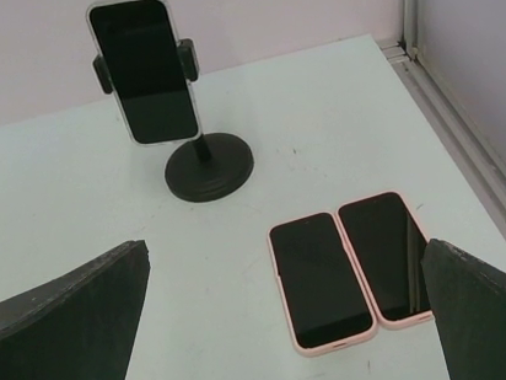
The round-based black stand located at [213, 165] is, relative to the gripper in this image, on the left.
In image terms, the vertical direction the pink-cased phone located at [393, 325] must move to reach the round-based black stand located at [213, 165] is up.
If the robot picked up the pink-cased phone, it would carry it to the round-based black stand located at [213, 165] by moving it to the left in the frame.
